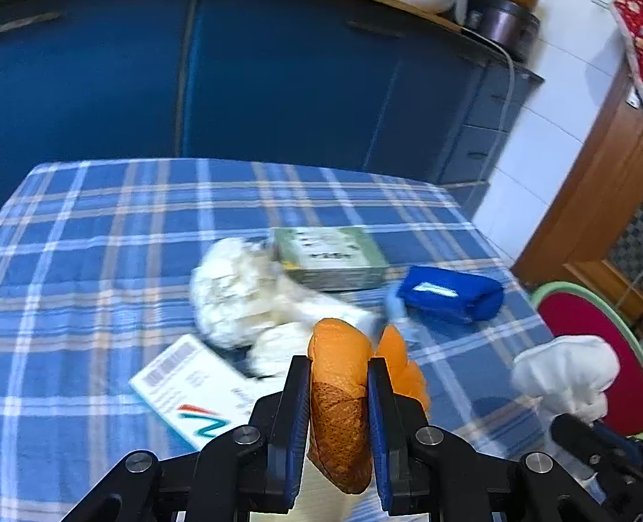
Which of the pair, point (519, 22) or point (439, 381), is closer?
point (439, 381)

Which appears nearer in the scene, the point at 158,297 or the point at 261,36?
the point at 158,297

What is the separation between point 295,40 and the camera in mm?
547

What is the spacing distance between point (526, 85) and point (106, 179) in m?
1.354

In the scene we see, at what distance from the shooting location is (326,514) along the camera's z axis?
0.141 metres

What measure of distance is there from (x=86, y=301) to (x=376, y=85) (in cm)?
71.5

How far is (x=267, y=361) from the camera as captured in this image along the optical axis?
0.184 metres

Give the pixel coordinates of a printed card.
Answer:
(189, 396)

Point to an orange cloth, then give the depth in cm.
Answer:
(341, 399), 10.0 cm

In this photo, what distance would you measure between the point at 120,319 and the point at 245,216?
15.9 centimetres

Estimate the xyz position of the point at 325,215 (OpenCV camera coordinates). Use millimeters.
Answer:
(4, -47, 367)

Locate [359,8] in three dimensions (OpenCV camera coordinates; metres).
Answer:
(0.064, -0.486, 0.556)

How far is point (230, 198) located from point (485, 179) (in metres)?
1.295

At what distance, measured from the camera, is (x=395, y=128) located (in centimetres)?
85.4

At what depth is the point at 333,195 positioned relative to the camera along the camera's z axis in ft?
1.312

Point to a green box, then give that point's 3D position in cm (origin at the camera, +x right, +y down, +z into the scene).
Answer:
(329, 258), at (0.6, -0.2, 26.9)

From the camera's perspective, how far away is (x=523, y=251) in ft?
4.257

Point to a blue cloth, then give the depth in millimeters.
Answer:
(451, 293), 249 millimeters

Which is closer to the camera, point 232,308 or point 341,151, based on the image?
point 232,308

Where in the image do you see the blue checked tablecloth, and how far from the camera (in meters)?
(60,284), 0.227 meters

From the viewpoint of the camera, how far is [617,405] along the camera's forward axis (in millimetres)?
346

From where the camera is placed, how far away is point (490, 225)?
1.437m
